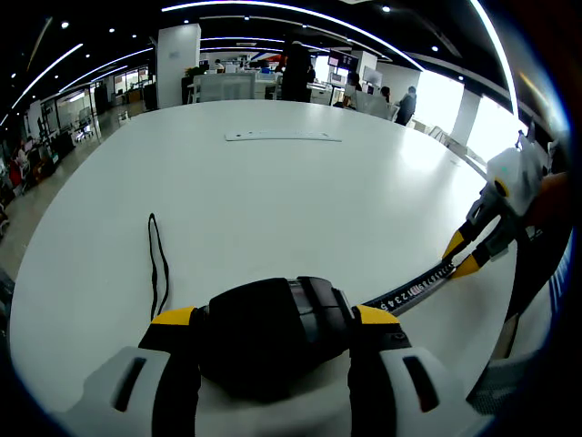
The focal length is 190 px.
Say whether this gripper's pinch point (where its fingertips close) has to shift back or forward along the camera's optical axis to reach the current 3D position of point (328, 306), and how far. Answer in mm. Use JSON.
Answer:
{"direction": "back", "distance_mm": 36}

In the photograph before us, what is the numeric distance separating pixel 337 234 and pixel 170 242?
0.620ft

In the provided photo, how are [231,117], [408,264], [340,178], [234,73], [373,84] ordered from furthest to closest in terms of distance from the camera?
[373,84], [234,73], [231,117], [340,178], [408,264]

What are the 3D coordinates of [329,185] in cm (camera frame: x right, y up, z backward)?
(7.4, 5.8, -29.4)

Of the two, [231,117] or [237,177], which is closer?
[237,177]

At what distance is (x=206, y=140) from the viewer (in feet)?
1.240

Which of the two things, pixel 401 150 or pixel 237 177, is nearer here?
pixel 237 177

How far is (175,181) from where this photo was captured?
0.258m

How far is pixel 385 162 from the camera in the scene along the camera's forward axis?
421mm

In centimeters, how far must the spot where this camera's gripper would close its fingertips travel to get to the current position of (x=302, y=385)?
6.4

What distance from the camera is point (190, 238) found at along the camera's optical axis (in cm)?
18.9

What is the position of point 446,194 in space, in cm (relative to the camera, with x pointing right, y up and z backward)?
(44.0, 7.5, -37.5)

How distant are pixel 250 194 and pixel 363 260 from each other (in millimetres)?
164

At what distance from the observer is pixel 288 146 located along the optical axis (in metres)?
0.392

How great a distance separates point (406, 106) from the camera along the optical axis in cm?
266.4

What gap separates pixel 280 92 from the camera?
258.1 cm

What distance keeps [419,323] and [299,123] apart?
1.919 feet

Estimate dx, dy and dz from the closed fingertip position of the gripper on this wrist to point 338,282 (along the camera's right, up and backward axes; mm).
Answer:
(50, 0, -57)

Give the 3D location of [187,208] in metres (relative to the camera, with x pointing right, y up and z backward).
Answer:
(-0.119, 0.016, -0.219)

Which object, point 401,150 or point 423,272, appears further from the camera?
point 401,150

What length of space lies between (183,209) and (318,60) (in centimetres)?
582.8

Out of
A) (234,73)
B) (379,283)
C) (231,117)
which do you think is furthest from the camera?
(234,73)

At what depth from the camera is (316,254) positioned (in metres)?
0.195

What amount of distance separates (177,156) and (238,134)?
0.162 metres

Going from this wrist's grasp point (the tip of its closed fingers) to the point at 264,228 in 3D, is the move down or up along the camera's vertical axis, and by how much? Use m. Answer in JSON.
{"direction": "up", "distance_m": 0.052}

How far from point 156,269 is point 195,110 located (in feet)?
2.326

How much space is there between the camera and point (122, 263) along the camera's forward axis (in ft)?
0.488
